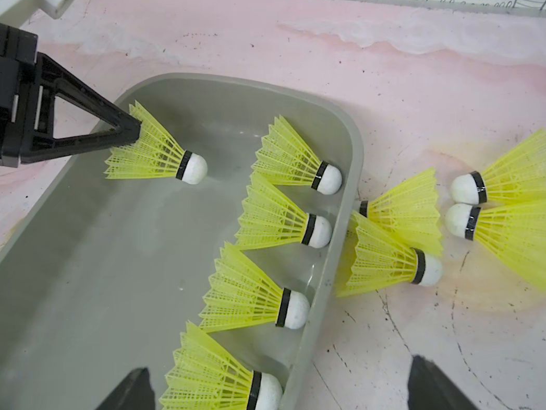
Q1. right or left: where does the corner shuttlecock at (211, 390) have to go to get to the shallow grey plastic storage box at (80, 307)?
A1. Left

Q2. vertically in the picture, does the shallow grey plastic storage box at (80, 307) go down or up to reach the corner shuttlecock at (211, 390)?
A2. Down

